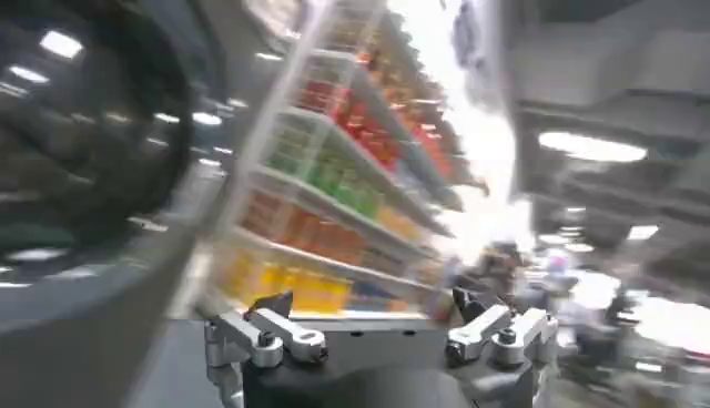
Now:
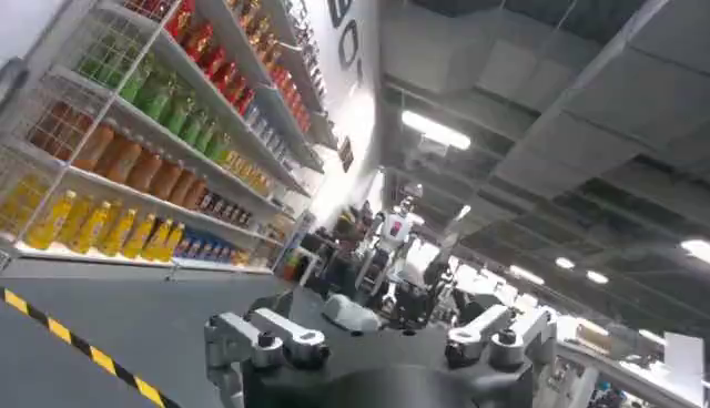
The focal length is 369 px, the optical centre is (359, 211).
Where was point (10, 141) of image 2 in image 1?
[229, 227]
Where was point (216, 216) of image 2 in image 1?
[375, 269]
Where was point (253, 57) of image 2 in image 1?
[396, 120]
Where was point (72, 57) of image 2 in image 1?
[264, 155]
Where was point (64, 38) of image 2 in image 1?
[259, 142]
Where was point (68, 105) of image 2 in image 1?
[264, 193]
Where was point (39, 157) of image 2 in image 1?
[248, 237]
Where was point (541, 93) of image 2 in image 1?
out of view
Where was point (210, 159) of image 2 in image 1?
[367, 218]
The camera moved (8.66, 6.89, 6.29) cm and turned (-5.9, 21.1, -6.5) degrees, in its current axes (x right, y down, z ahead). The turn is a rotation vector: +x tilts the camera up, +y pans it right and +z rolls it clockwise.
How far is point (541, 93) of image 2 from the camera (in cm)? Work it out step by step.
Same point in image 1: out of view, so can't triangulate
Estimated depth ≈ 441.6 cm
